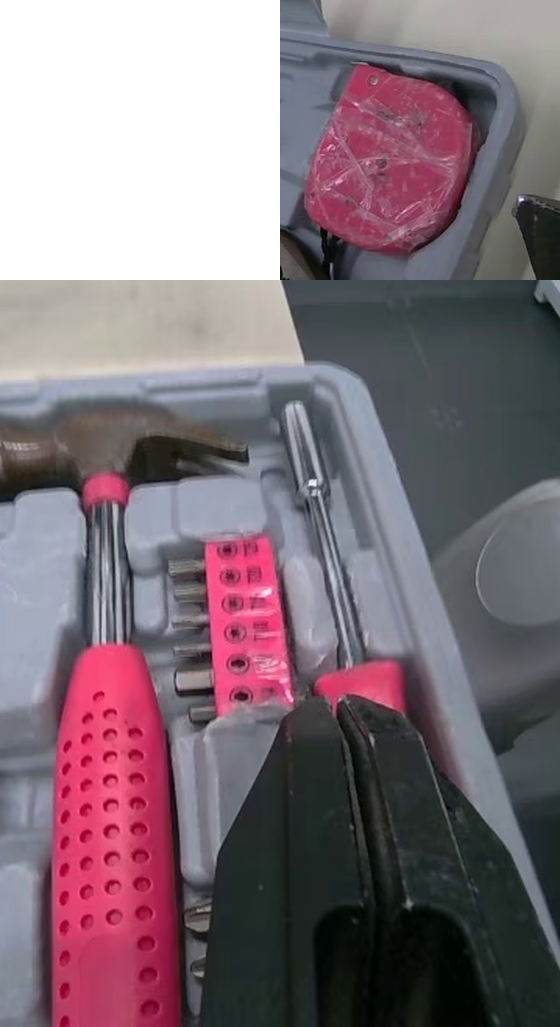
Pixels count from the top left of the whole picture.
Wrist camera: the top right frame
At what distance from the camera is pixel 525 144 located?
0.147 meters

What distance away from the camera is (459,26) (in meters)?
0.171

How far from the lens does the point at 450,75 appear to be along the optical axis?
0.513 feet

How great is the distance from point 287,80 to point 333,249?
7.6 cm

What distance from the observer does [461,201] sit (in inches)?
5.47

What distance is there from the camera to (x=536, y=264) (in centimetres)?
10.0

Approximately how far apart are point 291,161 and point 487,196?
0.264 ft

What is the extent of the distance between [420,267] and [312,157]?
62 millimetres

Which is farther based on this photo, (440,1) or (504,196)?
(440,1)

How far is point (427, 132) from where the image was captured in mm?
147

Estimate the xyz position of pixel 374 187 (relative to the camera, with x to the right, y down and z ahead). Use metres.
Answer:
(-0.014, 0.015, 0.150)

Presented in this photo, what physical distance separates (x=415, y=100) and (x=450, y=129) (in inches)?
0.66

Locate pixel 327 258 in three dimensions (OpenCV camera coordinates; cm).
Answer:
(-3.2, 4.1, 16.3)

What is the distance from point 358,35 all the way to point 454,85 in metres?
0.055

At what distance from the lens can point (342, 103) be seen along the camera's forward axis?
0.168 metres

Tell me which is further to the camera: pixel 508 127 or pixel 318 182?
pixel 318 182

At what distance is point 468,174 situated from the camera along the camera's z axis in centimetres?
14.0

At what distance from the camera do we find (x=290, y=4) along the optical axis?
185mm

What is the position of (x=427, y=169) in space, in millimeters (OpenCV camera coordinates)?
(2, 9, 142)

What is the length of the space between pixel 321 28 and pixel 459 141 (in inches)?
3.13
